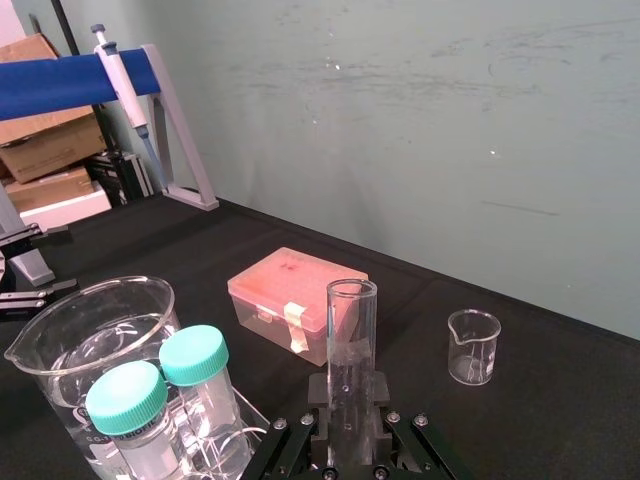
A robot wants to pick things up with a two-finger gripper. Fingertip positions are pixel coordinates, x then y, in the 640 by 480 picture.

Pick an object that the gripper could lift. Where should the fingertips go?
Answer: [[433, 344], [510, 357]]

